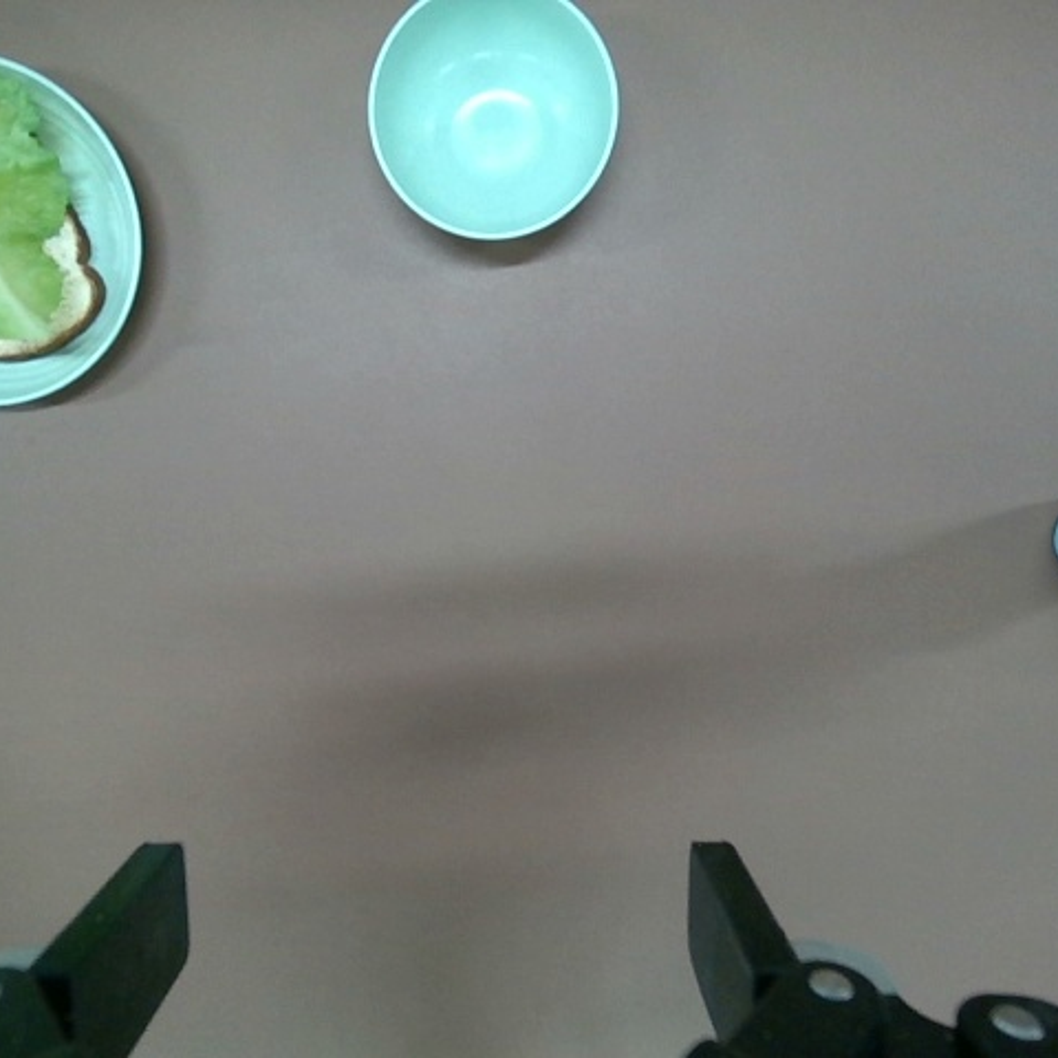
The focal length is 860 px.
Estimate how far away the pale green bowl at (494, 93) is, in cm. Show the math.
Real size ≈ 13.6 cm
Edges: (369, 120), (616, 120)
Size in pixels = 616 − 369 = 247 px
Depth = focal length × real size ÷ size in pixels = 860 × 13.6 ÷ 247 = 47.4 cm
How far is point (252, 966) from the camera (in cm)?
61.0
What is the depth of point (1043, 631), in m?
0.565
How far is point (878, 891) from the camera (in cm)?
59.8
